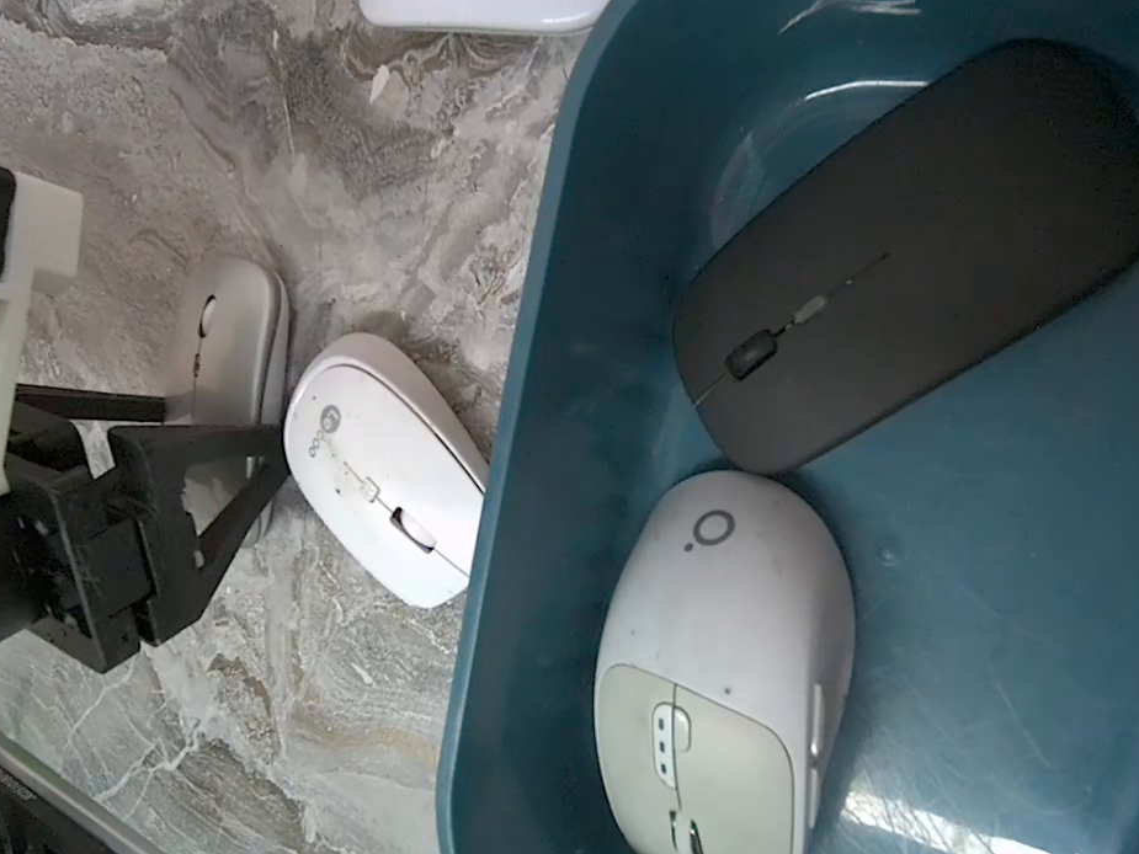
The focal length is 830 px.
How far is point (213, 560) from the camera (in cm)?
28.6
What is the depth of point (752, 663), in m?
0.200
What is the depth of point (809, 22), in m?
0.194
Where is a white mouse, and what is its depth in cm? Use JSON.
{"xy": [730, 626], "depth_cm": 20.4}
